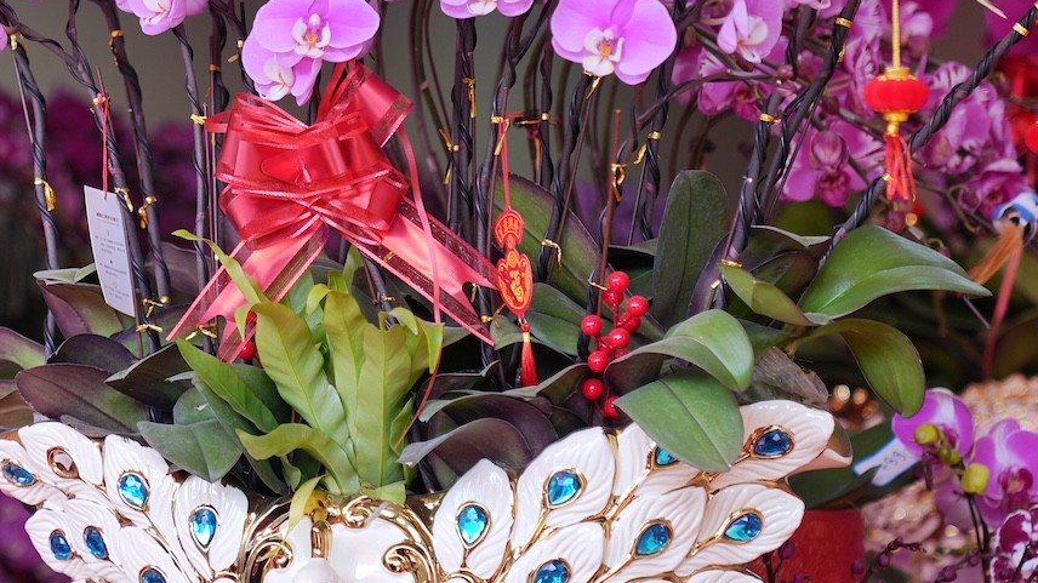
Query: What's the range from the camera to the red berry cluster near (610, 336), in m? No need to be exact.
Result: Approximately 2.10 metres.
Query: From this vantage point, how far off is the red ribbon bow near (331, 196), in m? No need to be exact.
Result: Approximately 2.16 metres.
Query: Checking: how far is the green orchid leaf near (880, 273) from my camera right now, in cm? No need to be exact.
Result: Approximately 212 centimetres.
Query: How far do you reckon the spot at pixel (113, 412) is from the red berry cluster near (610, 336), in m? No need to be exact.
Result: Approximately 0.36 metres.
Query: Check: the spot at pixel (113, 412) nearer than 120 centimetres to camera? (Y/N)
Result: N.
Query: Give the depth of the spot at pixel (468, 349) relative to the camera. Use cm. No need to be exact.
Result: Approximately 224 centimetres.
